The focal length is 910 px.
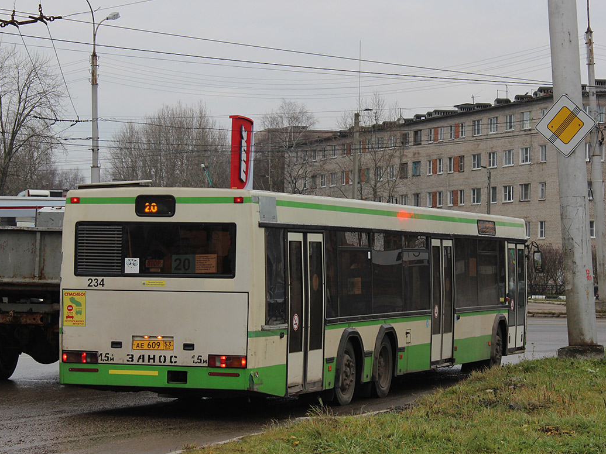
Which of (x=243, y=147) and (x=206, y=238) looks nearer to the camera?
(x=206, y=238)

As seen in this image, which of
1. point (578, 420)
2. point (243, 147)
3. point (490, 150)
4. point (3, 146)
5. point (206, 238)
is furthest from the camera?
point (490, 150)

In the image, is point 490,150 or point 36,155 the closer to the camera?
point 36,155

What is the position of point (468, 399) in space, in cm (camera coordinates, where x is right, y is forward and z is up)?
(180, 989, -188)

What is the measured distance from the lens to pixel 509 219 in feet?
58.3

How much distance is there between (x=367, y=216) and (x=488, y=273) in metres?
4.71

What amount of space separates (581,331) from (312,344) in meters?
4.25

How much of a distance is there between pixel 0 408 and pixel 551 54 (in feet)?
29.6

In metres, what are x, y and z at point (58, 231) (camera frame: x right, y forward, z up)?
(-3.69, 13.66, -0.07)

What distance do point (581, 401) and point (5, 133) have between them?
171ft

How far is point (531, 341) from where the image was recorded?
23.5 m

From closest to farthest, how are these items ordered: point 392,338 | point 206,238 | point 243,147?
point 206,238 < point 392,338 < point 243,147

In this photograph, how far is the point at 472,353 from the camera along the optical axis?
16046 mm

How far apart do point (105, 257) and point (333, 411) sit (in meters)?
3.44

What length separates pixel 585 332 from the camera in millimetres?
13008

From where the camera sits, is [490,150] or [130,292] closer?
[130,292]

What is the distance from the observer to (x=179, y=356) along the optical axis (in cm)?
1036

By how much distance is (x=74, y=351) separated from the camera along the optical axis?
10.7 metres

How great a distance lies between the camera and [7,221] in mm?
14815

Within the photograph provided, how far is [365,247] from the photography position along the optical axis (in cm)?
1270

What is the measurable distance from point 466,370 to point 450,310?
2770 mm

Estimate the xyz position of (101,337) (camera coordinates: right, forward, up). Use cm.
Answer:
(-237, 1064, -130)

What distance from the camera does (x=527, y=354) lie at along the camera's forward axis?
19971 mm
